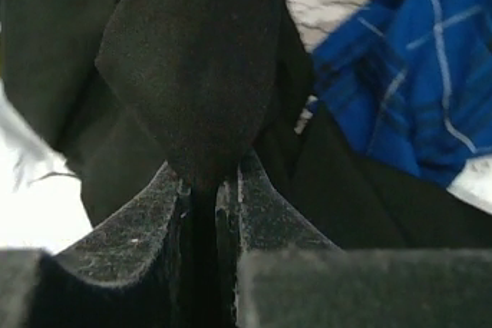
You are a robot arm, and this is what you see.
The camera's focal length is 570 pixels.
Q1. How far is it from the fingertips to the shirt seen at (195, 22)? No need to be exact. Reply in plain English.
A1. Right now, the shirt seen at (195, 22) is 44 mm from the gripper tips.

